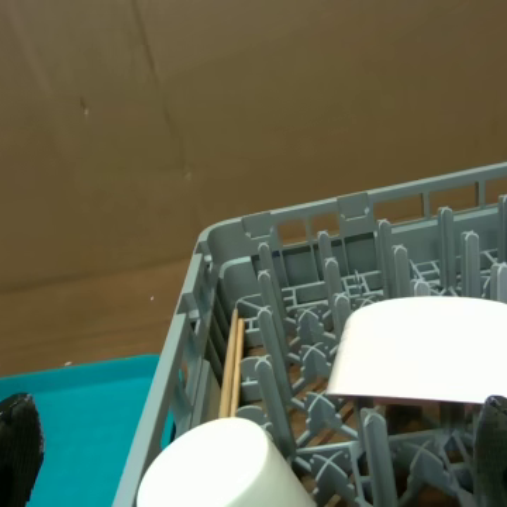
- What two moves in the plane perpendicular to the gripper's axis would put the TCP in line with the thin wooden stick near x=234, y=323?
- left 2.2 cm; down 16.4 cm
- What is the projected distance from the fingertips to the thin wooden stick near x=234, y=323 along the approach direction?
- about 28.5 cm
